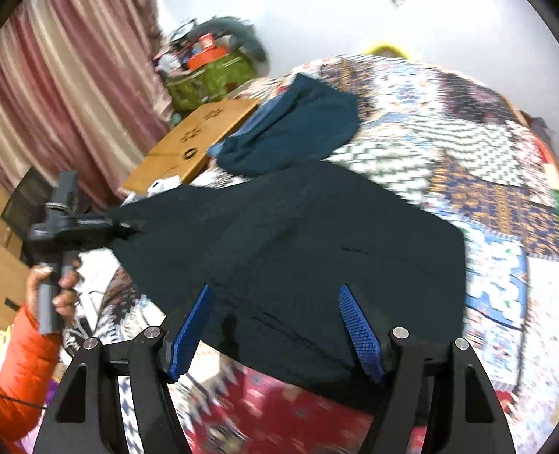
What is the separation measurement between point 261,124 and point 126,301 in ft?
1.40

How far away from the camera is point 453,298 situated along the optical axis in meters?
0.14

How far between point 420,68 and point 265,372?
2.654ft

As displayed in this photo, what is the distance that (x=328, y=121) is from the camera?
1.472ft

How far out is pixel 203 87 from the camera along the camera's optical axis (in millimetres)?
1287

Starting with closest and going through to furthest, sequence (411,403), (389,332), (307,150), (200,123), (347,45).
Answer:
(411,403) → (389,332) → (307,150) → (200,123) → (347,45)

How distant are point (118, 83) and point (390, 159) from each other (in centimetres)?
176.5

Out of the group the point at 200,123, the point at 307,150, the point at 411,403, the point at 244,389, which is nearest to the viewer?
the point at 411,403

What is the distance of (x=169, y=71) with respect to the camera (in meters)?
1.27

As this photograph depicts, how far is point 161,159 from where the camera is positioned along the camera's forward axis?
66.3cm

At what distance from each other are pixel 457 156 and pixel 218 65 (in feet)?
4.83

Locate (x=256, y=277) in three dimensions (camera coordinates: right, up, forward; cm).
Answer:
(-1.7, -3.9, 17.0)

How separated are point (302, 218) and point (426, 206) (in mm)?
166

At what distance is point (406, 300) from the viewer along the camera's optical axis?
145mm

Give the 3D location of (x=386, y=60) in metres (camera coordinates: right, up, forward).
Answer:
(0.348, 0.535, 0.524)

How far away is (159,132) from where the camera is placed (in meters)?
1.44

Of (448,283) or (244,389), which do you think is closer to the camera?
(244,389)

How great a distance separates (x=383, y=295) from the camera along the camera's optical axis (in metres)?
0.15

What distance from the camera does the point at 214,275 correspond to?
179 mm

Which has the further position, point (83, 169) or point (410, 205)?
point (83, 169)

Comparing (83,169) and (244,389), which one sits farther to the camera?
(83,169)

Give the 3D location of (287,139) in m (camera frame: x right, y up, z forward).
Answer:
(0.018, 0.175, 0.433)

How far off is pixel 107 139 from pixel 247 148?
1.36 metres
